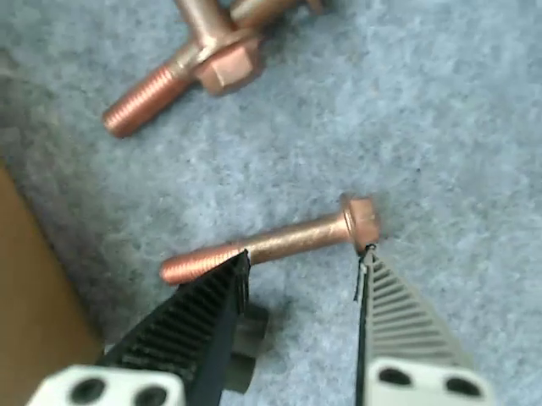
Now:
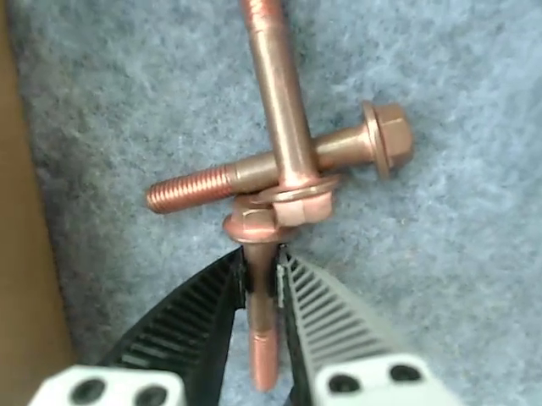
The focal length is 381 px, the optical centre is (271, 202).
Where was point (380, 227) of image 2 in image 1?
[334, 72]
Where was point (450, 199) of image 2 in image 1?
[392, 16]
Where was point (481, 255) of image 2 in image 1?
[445, 68]
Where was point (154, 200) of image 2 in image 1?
moved
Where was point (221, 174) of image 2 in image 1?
moved
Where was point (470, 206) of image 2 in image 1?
[415, 17]
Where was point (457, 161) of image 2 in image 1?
out of view
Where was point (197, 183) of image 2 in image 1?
moved
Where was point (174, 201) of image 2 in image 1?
moved
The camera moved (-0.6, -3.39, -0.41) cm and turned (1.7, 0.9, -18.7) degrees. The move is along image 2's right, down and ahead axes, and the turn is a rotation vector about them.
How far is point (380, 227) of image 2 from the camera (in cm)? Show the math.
Same point in image 1: (334, 72)
Lens distortion: small
With the camera's turn undone = (334, 72) rotated by (-1.7, -0.9, 18.7) degrees = (363, 110)
Disparity in y = 110 - 227 = -117 px
Pixels from centre = 110 - 202 = -92 px
Depth = (focal length · move down - pixels from centre · move ahead) / disparity = (381 · (-3.39) - (-92) · (-0.41)) / (-117) = (-1291.59 - 37.72) / (-117) = -1329.31 / (-117) = 11.4 cm
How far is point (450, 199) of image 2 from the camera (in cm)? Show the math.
Same point in image 1: (392, 16)
Lens distortion: small
With the camera's turn undone = (392, 16) rotated by (-1.7, -0.9, 18.7) degrees = (434, 77)
Disparity in y = 77 - 199 = -122 px
Pixels from centre = 77 - 202 = -125 px
Depth = (focal length · move down - pixels from centre · move ahead) / disparity = (381 · (-3.39) - (-125) · (-0.41)) / (-122) = (-1291.59 - 51.25) / (-122) = -1342.84 / (-122) = 11.0 cm
